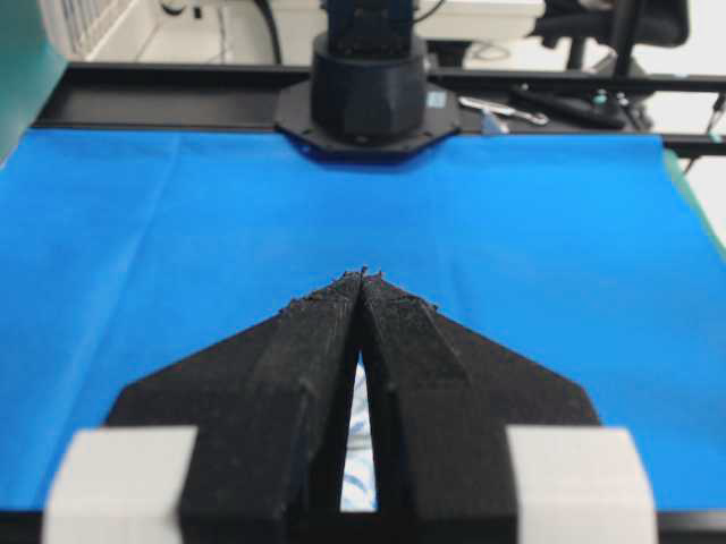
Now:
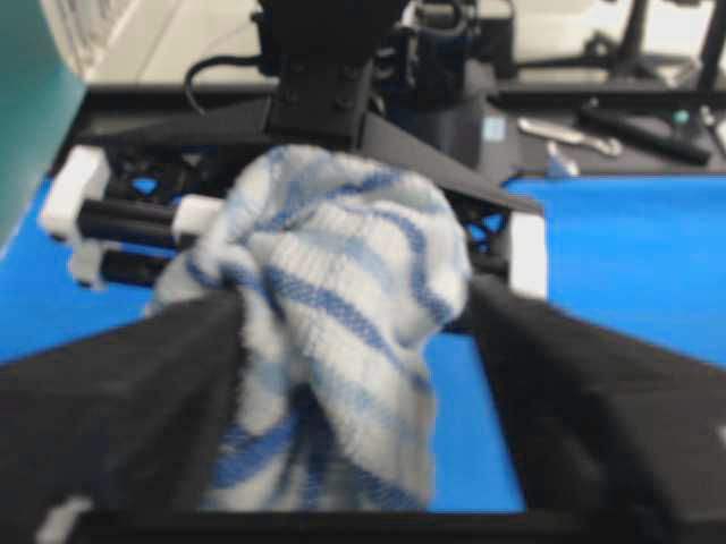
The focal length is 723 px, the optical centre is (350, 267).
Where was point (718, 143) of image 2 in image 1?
[631, 118]
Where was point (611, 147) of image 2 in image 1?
[539, 119]
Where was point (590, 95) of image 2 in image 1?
[521, 81]
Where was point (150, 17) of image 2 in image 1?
[120, 56]
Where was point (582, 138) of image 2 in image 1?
[514, 111]
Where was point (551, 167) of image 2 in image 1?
[486, 127]
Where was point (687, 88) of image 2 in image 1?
[605, 75]
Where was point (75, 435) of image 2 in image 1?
on the gripper
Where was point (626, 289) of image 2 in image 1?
[546, 213]
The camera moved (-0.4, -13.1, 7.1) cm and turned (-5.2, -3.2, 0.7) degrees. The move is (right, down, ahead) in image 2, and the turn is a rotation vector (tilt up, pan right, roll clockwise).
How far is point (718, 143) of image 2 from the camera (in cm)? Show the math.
In image 1: (631, 118)
Lens distortion: small
Corrected for the turn = (631, 118) rotated by (5.2, 3.2, -0.7) degrees = (684, 40)
Parallax in y = 40 - 143 = -103 px
Pixels from centre = 40 - 267 = -227 px
Depth = (focal length · move down - pixels from centre · move ahead) / parallax = (723 · (-13.1) - (-227) · 7.1) / (-103) = (-9471.3 - (-1611.7)) / (-103) = -7859.6 / (-103) = 76.3 cm
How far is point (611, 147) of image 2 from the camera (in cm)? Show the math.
In image 1: (539, 119)
Lens distortion: small
Corrected for the turn = (539, 119) rotated by (5.2, 3.2, -0.7) degrees = (586, 43)
Parallax in y = 43 - 147 = -104 px
Pixels from centre = 43 - 267 = -224 px
Depth = (focal length · move down - pixels from centre · move ahead) / parallax = (723 · (-13.1) - (-224) · 7.1) / (-104) = (-9471.3 - (-1590.4)) / (-104) = -7880.9 / (-104) = 75.8 cm
